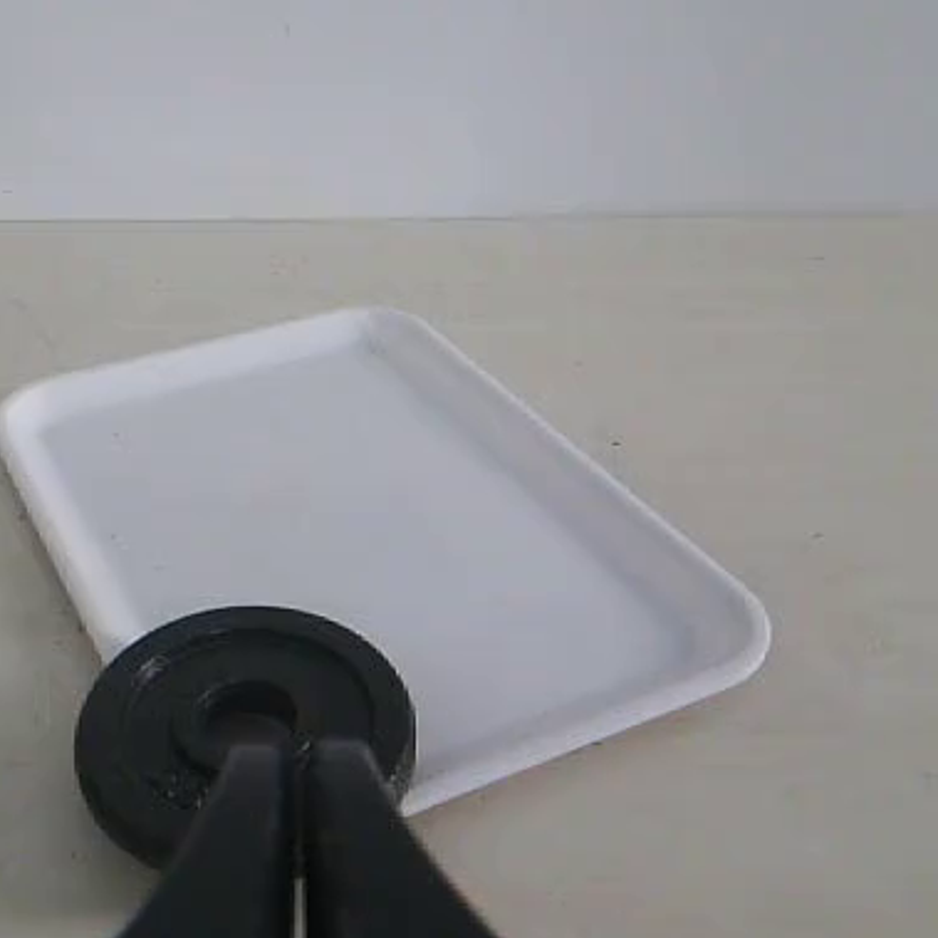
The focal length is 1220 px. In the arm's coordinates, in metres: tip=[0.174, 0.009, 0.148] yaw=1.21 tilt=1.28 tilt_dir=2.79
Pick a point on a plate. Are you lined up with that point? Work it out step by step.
Plate: pixel (167, 728)
Going straight down, the gripper lands: below the picture
Offset right in the picture ≈ -0.036 m
Offset up in the picture ≈ 0.152 m
Picture right, in the arm's axes = (cos(yaw), sin(yaw)) = (cos(1.21), sin(1.21)) = (0.353, 0.936)
Picture up, in the arm's axes = (-sin(yaw), cos(yaw)) = (-0.936, 0.353)
Move = offset right × picture right + offset up × picture up = -0.036 × (0.353, 0.936) + 0.152 × (-0.936, 0.353) = (-0.155, 0.020) m
New position = tip + move = (0.174, 0.009) + (-0.155, 0.020) = (0.019, 0.029) m
Length of the move = √((-0.155)² + 0.020²) = 0.156 m
Lined up (within 0.02 m)? 0.156 ≥ 0.02, so no
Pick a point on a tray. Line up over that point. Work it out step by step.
Tray: pixel (360, 488)
Going straight down, the gripper lands: below the picture
Offset right in the picture ≈ 0.024 m
Offset up in the picture ≈ 0.298 m
Picture right, in the arm's axes = (cos(yaw), sin(yaw)) = (cos(1.21), sin(1.21)) = (0.353, 0.936)
Picture up, in the arm's axes = (-sin(yaw), cos(yaw)) = (-0.936, 0.353)
Move = offset right × picture right + offset up × picture up = 0.024 × (0.353, 0.936) + 0.298 × (-0.936, 0.353) = (-0.270, 0.128) m
New position = tip + move = (0.174, 0.009) + (-0.270, 0.128) = (-0.096, 0.137) m
Length of the move = √((-0.270)² + 0.128²) = 0.299 m
Already lined up (within 0.02 m)? 0.299 ≥ 0.02, so no
